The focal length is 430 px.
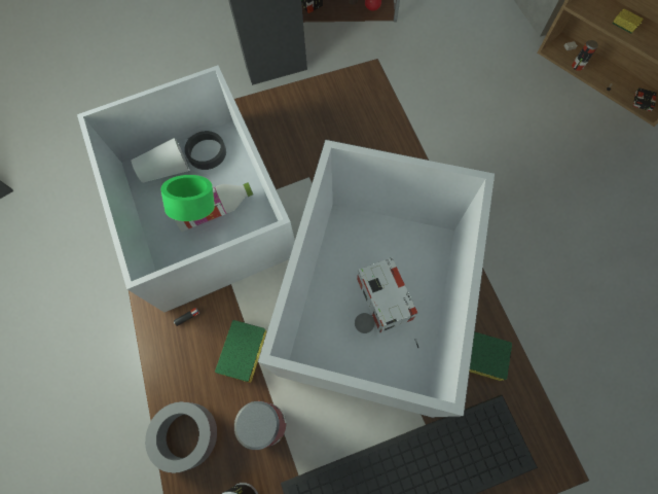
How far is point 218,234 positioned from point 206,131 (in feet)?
0.853

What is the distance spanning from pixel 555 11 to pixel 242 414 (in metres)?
2.207

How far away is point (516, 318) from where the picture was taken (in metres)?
1.616

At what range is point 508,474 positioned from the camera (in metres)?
0.760

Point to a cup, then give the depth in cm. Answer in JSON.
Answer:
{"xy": [160, 162], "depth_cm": 94.9}

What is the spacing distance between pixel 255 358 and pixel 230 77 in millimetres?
1638

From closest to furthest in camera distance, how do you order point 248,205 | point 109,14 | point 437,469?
point 437,469
point 248,205
point 109,14

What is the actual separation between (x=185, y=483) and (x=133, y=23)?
2.248m

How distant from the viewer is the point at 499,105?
1.977m

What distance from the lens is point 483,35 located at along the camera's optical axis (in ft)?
7.004

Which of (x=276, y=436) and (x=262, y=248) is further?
(x=262, y=248)

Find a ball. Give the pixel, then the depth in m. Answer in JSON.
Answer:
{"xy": [364, 323], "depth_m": 0.835}

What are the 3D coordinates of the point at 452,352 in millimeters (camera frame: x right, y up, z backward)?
(198, -168, -695)

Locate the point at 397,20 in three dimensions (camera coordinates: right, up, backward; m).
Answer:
(0.344, 1.139, -2.185)

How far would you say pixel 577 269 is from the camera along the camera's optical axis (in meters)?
1.682

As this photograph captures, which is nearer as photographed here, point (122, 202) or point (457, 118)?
point (122, 202)

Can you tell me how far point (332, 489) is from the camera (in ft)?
2.484

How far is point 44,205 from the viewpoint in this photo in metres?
1.834

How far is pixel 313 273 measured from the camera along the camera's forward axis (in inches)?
35.81
